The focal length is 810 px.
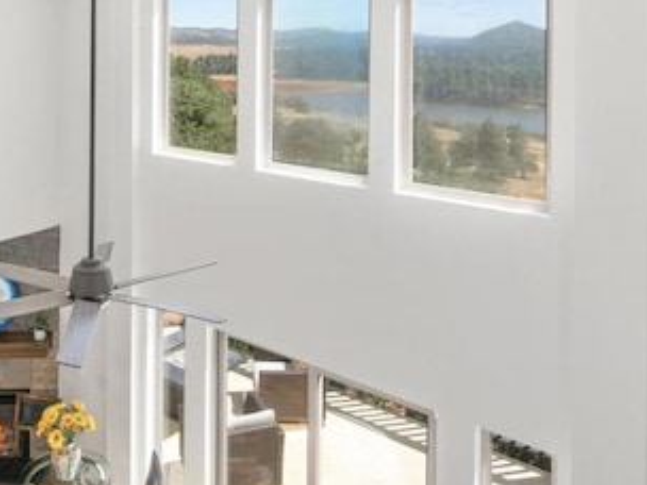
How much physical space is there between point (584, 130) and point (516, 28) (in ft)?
2.84

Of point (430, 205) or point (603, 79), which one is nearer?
point (603, 79)

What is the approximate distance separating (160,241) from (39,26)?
2066 mm

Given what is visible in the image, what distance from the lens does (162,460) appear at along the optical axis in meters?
6.63

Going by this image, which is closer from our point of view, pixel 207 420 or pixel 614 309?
pixel 614 309

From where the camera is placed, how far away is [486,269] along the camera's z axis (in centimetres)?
452

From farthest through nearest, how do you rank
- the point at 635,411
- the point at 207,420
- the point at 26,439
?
the point at 26,439, the point at 207,420, the point at 635,411

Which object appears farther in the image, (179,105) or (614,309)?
(179,105)

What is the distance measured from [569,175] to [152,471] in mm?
3597

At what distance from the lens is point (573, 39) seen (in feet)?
14.1

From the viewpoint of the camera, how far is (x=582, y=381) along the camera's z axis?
13.3 ft

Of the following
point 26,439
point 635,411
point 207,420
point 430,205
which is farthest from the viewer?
point 26,439

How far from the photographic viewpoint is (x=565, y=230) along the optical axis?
4.24 metres

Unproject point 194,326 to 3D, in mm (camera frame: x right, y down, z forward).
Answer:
(-1008, 657, 6290)

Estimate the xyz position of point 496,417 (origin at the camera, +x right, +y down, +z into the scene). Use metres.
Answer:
(0.91, 0.94, 4.49)

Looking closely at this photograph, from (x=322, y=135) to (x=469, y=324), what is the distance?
1.65 metres

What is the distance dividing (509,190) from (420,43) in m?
1.03

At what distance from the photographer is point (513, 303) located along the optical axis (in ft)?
14.4

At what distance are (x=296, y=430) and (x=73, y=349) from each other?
3178 mm

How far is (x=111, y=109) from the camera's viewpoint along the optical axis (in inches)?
255

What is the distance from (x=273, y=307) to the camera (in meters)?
5.54

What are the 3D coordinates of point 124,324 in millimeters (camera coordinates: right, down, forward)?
(-1656, 678, 6604)

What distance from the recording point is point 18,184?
6452mm
